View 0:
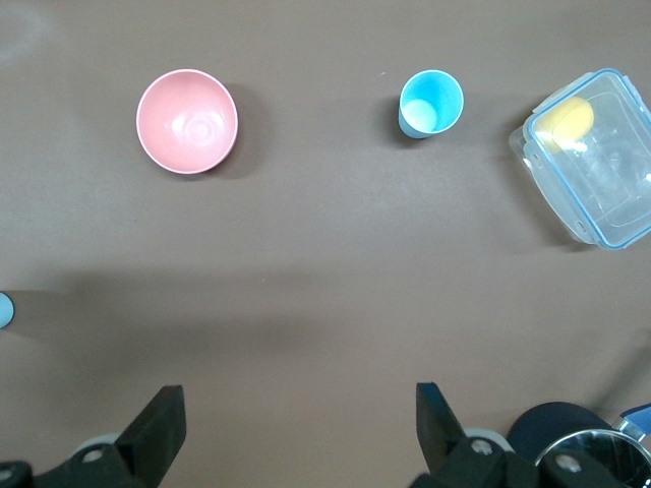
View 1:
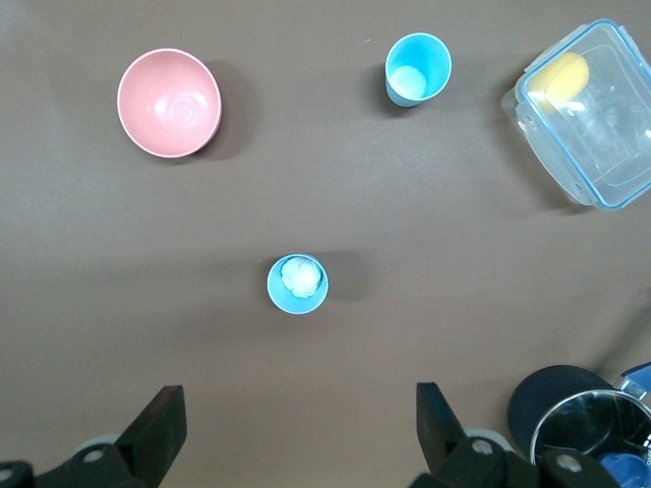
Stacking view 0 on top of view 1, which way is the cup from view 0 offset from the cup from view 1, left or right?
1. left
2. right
2
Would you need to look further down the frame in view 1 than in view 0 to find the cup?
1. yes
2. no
1
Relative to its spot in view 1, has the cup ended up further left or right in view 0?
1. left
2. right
2
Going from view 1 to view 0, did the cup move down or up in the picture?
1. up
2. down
1
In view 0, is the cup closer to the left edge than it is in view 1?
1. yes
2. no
2
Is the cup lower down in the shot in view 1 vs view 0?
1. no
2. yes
2
